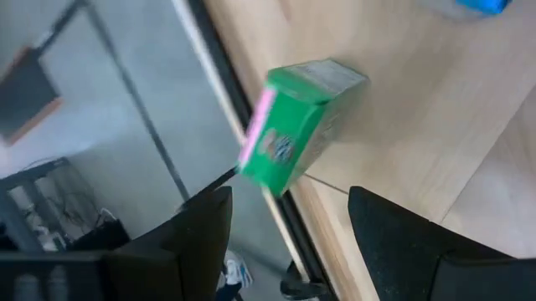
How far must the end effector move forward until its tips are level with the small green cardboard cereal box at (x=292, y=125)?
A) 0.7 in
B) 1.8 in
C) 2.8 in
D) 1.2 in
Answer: B
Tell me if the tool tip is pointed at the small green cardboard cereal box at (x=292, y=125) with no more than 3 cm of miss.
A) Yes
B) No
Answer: A
